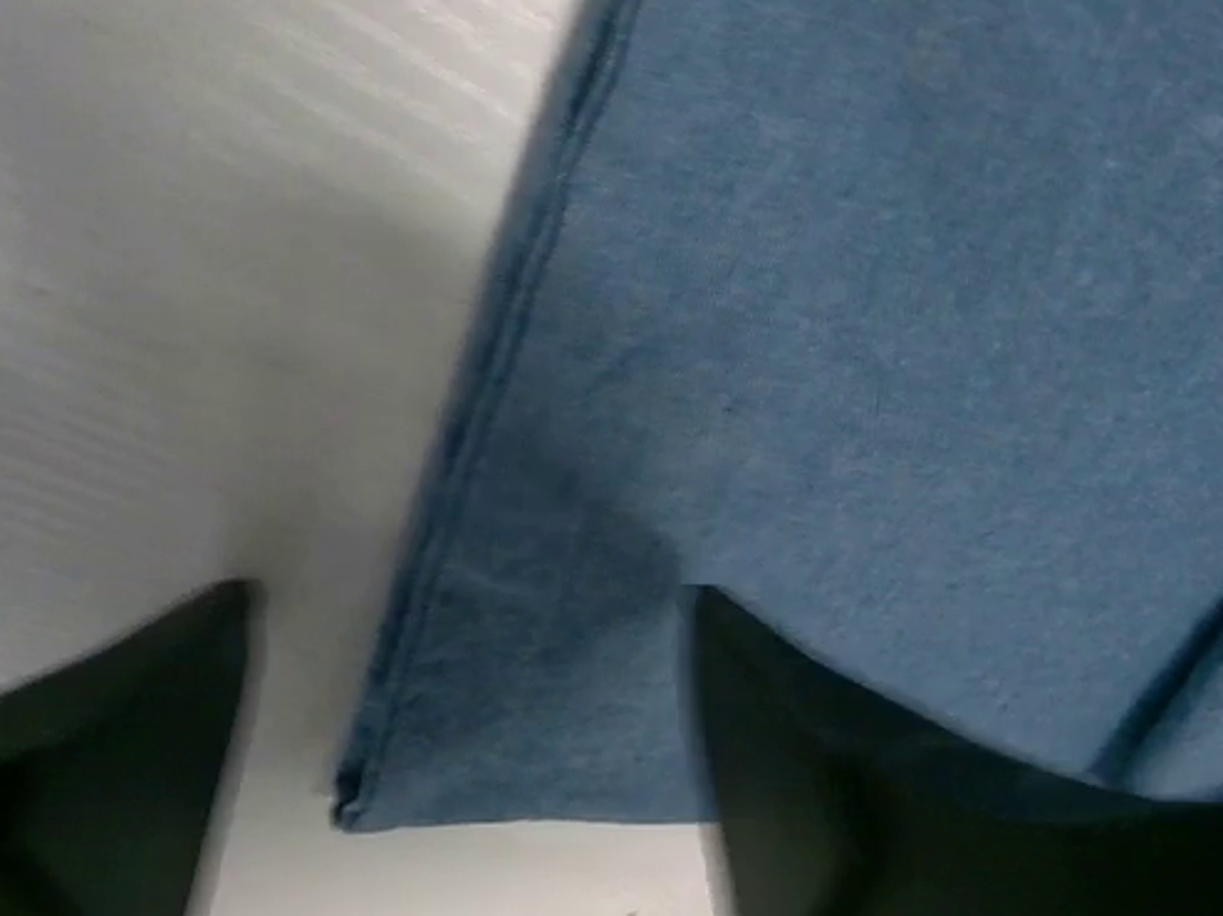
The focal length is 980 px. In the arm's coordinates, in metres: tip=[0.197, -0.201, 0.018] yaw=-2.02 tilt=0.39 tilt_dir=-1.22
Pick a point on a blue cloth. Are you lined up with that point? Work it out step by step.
Blue cloth: pixel (894, 330)
Spot straight below the gripper: (452, 572)
Offset right in the picture ≈ 0.070 m
Offset up in the picture ≈ 0.035 m
Picture right, in the arm's axes = (cos(yaw), sin(yaw)) = (cos(-2.02), sin(-2.02)) = (-0.434, -0.901)
Picture up, in the arm's axes = (-sin(yaw), cos(yaw)) = (0.901, -0.434)
Move = offset right × picture right + offset up × picture up = 0.070 × (-0.434, -0.901) + 0.035 × (0.901, -0.434) = (0.001, -0.078) m
Goal = tip + move = (0.197, -0.201) + (0.001, -0.078) = (0.198, -0.279) m
Distance to move = √(0.001² + (-0.078)²) = 0.078 m
Lined up (within 0.02 m)? 0.078 ≥ 0.02, so no
